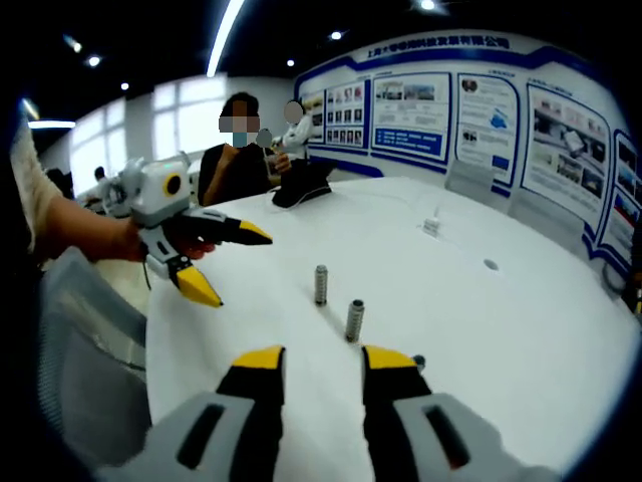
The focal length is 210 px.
**Of the spot at pixel column 218, row 285 and the spot at pixel column 462, row 93, which is a longer way from the camera?**
The spot at pixel column 462, row 93 is further.

**Which one is farther, camera-wise: the spot at pixel column 265, row 112 or the spot at pixel column 363, row 84?**
The spot at pixel column 265, row 112 is the farther one.

**Distance from the spot at pixel column 363, row 84 to the spot at pixel column 172, row 275? (in cm)**
About 329.4 cm apart.

**What's the z-distance of the spot at pixel column 471, row 210 from the camera? (in cm)**
66.8 cm from the camera.

**Tell me how much more distant the spot at pixel column 358, row 376 is than the spot at pixel column 172, row 275. (in cm)**
I'd say 3.9 cm.

**What is the true 3D distance from the spot at pixel column 471, row 210 to the spot at pixel column 358, row 376? (in cm)**
Close to 77.9 cm.

